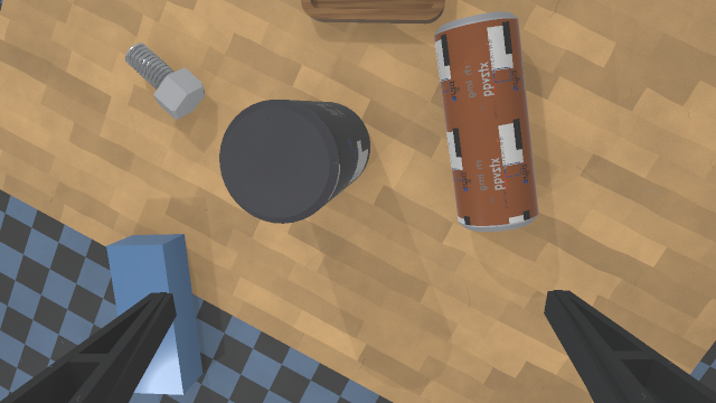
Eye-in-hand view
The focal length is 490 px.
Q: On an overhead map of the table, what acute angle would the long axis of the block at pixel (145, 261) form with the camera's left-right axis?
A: 86 degrees
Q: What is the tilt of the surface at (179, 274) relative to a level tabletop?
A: 90 degrees
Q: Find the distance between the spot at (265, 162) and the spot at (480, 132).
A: 13.4 cm
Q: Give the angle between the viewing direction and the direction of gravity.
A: 15 degrees
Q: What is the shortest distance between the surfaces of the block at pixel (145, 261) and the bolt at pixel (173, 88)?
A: 9.5 cm
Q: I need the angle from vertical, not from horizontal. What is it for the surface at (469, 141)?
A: 59 degrees
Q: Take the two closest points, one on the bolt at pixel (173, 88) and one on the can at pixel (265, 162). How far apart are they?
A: 6.9 cm
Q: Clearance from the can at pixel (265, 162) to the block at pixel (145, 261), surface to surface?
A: 11.2 cm
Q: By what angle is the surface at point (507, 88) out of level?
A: 29 degrees
